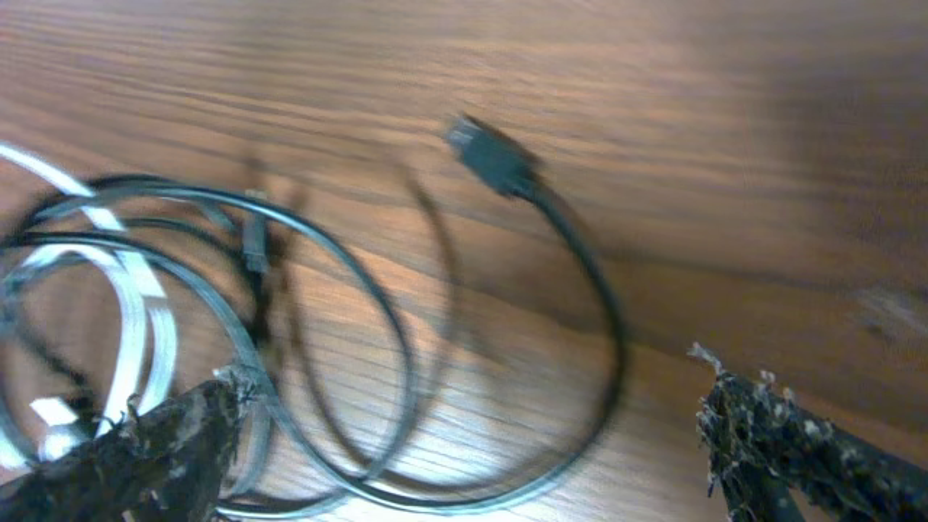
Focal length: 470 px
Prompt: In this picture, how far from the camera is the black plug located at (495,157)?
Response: Close to 6.9 inches.

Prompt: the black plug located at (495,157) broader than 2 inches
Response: nope

